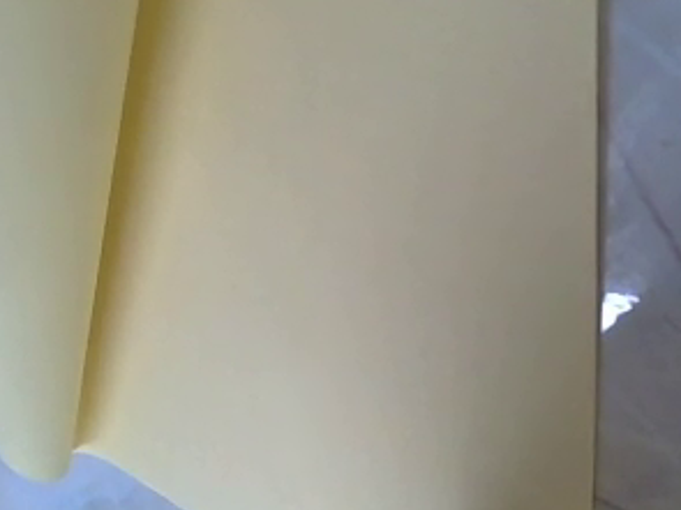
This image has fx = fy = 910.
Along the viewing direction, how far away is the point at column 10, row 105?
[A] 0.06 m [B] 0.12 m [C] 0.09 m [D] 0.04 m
[C] 0.09 m
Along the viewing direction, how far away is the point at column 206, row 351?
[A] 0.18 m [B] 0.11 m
[B] 0.11 m
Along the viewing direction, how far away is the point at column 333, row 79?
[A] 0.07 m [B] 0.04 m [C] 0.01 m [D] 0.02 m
[A] 0.07 m
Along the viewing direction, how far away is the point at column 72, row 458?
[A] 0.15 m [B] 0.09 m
[A] 0.15 m
